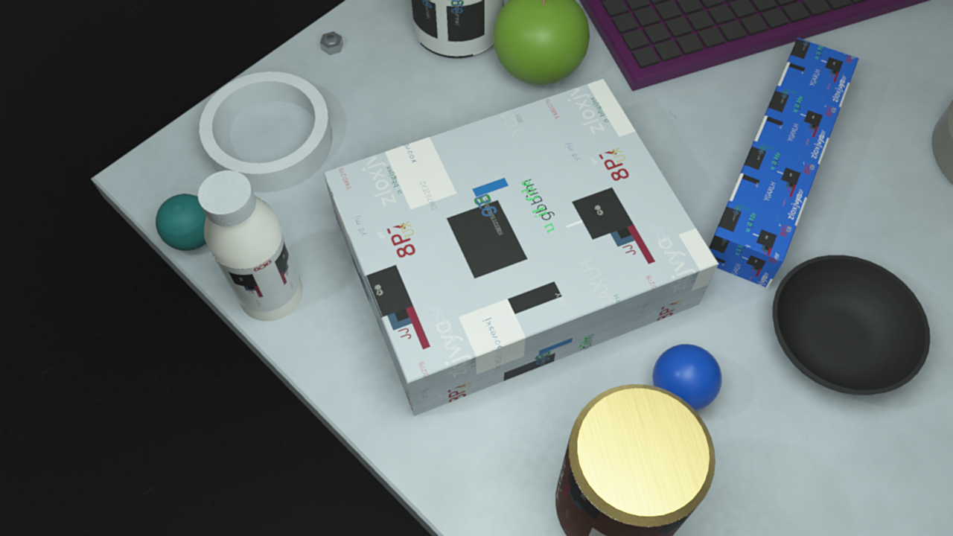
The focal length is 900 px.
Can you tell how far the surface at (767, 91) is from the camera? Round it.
0.70 m

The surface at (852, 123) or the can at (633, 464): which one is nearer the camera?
The can at (633, 464)

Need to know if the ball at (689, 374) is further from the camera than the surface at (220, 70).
Nope

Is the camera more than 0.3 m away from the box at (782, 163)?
Yep

